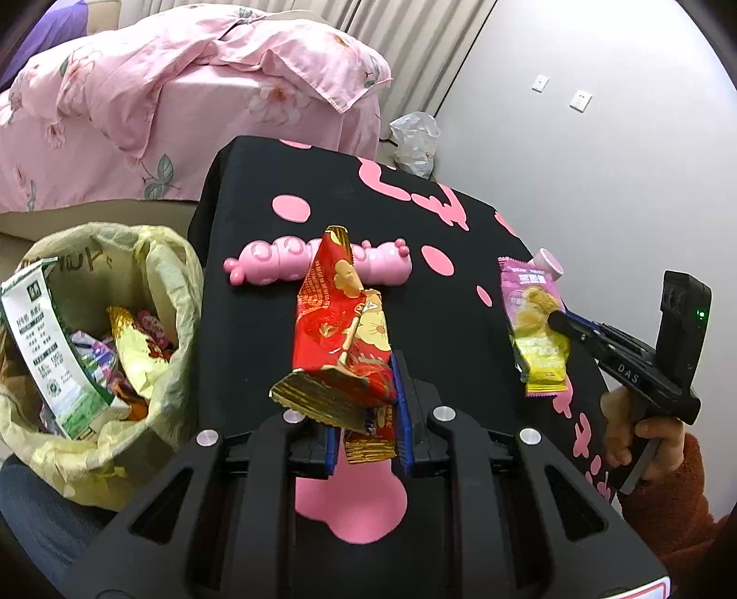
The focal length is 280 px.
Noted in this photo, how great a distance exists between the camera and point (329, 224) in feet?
0.868

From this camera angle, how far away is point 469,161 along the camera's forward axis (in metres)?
1.390

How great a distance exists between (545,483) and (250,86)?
535 millimetres

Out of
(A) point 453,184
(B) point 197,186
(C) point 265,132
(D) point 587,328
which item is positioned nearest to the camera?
(D) point 587,328

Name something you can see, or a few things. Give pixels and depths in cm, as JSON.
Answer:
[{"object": "trash bag", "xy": [152, 277], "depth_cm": 18.1}]

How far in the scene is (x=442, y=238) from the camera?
1.141 feet

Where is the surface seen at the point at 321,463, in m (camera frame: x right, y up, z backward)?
(-0.011, -0.043, -0.062)

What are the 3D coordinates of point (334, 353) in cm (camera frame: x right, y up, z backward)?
(-0.8, -1.5, -7.2)

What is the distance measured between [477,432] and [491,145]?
5.007ft

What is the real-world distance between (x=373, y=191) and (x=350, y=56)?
250 millimetres

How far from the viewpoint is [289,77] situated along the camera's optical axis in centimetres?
33.7

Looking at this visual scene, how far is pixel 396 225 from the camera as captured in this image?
0.319m

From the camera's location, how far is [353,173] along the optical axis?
0.361 metres

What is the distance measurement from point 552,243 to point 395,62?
1748 mm

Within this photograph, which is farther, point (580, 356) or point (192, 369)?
point (580, 356)

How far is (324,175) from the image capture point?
0.325 meters

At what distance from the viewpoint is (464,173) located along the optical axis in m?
1.439
